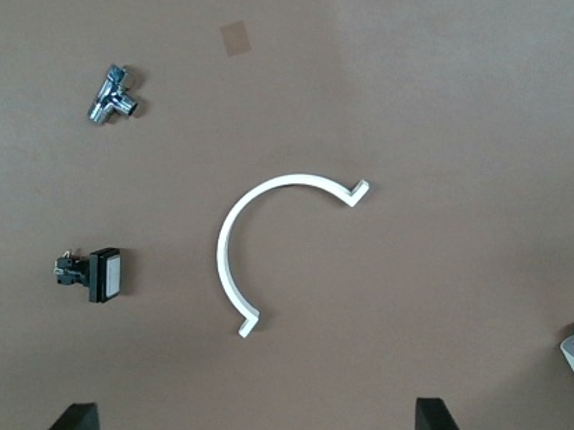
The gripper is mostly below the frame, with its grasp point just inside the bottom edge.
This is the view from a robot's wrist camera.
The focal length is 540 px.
| TCP delta to the curved white plastic clip | 1.0 cm right, 6.0 cm up and 37.0 cm forward |
